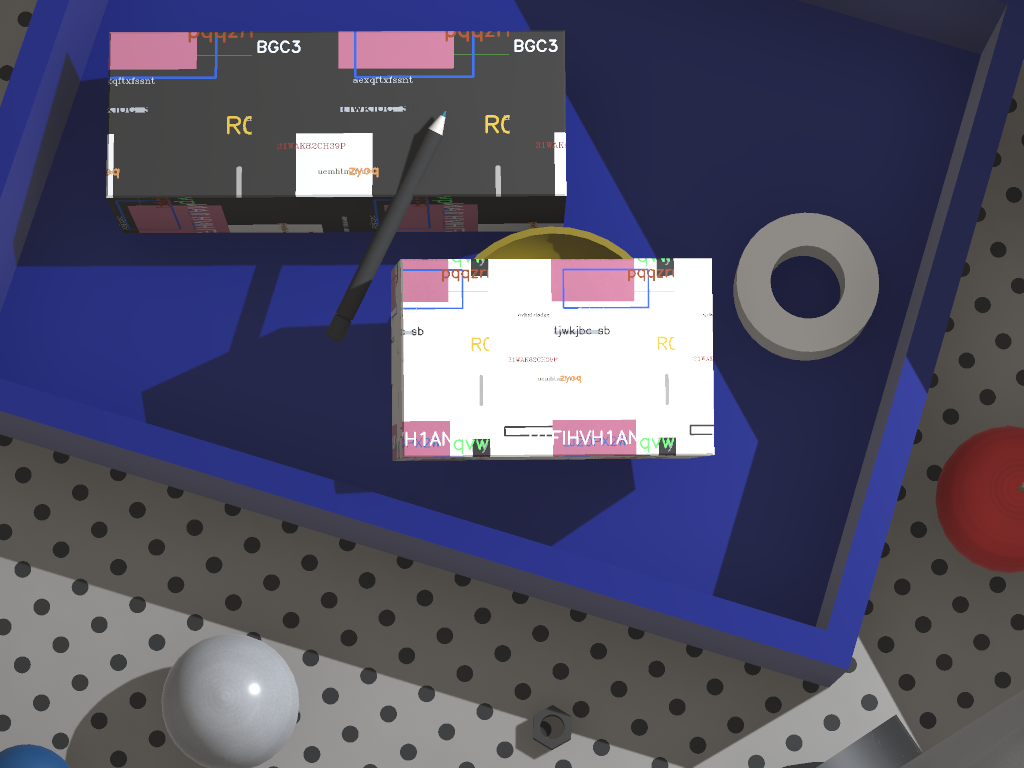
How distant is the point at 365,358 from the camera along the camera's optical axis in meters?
1.361

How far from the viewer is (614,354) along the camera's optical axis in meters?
1.262

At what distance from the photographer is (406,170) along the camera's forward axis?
51.57 inches

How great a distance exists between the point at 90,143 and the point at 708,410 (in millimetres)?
309

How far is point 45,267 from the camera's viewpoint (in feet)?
4.487

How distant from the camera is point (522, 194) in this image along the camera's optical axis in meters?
1.310

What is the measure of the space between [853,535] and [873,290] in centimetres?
12.4

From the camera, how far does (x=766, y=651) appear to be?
4.218 ft

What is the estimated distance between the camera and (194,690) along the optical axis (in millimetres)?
1283

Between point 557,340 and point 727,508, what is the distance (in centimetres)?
13.6

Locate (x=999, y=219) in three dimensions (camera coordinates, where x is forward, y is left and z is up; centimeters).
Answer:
(137.7, -21.3, 7.2)

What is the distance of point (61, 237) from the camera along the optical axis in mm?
1370

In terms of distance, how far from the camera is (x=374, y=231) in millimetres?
1370

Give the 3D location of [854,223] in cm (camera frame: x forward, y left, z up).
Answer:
(137.3, -14.9, 7.0)

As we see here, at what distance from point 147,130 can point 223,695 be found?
237 millimetres

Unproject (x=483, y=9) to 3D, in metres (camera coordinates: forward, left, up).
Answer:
(1.391, 0.013, 0.165)

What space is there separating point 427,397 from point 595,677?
0.531 ft

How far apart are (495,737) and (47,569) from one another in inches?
8.03
